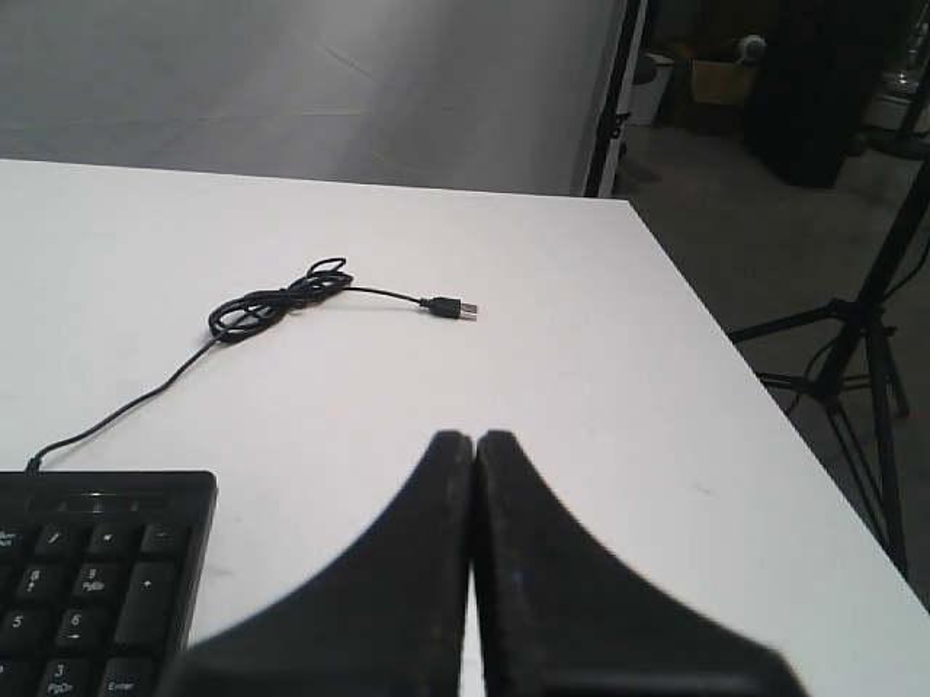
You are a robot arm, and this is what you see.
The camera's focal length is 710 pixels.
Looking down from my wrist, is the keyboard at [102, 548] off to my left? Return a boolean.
True

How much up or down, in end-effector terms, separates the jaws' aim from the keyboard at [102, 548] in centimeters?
Down 10.9 centimetres.

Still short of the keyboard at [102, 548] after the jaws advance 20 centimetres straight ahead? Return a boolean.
False

